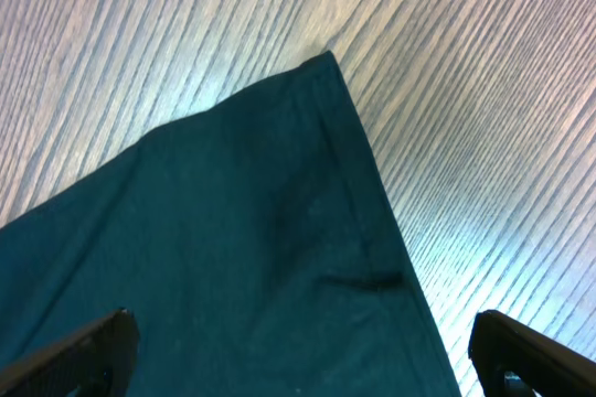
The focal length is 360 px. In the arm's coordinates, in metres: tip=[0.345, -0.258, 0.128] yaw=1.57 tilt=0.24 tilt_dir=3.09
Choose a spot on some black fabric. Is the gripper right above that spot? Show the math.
Black fabric: at (224, 233)
Spot straight below the gripper: (302, 212)
Offset right in the picture ≈ -0.050 m
Offset up in the picture ≈ -0.014 m
Picture right, in the arm's axes = (cos(yaw), sin(yaw)) = (cos(1.57), sin(1.57)) = (0.001, 1.000)
Picture up, in the arm's axes = (-sin(yaw), cos(yaw)) = (-1.000, 0.001)
Move = offset right × picture right + offset up × picture up = -0.050 × (0.001, 1.000) + (-0.014) × (-1.000, 0.001) = (0.014, -0.050) m
New position = tip + move = (0.345, -0.258) + (0.014, -0.050) = (0.359, -0.308) m
Length of the move = √(0.014² + (-0.050)²) = 0.052 m
Lined up (within 0.02 m)? 0.052 ≥ 0.02, so no
